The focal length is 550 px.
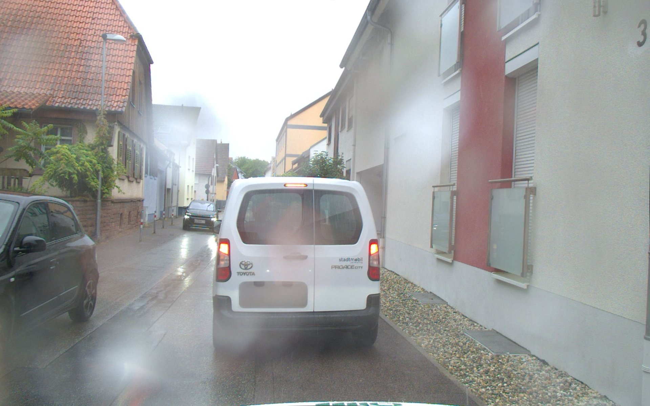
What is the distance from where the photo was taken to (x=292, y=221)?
5474 millimetres

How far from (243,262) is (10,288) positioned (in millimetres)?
2021

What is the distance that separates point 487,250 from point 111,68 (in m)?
17.0

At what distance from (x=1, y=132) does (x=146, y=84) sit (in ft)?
45.3

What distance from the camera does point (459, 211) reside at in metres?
8.52

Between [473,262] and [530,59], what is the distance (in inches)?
112

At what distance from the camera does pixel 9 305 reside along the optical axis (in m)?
4.72

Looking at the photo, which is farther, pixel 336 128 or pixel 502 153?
pixel 336 128

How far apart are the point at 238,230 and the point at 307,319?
3.52 ft

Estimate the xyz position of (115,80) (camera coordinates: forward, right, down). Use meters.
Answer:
(19.75, -7.75, -4.11)

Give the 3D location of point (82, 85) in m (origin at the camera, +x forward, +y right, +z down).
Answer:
(19.14, -8.68, -3.80)

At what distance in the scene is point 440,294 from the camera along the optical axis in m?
9.28

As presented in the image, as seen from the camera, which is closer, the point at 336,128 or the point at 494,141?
the point at 494,141

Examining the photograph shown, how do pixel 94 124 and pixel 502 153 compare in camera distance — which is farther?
pixel 94 124

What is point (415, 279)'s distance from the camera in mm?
10998

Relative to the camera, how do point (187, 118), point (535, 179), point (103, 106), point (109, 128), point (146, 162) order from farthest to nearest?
point (187, 118), point (146, 162), point (103, 106), point (109, 128), point (535, 179)

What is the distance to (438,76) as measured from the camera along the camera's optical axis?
996 centimetres

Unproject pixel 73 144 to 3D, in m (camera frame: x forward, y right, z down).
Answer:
(18.62, -8.73, -1.80)

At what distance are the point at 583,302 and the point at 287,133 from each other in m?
50.2

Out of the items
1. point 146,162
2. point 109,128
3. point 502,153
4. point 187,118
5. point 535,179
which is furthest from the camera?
point 187,118

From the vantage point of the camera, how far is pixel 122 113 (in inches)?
734

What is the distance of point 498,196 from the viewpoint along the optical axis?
6.93 m

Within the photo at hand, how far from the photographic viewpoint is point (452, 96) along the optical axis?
29.9 feet
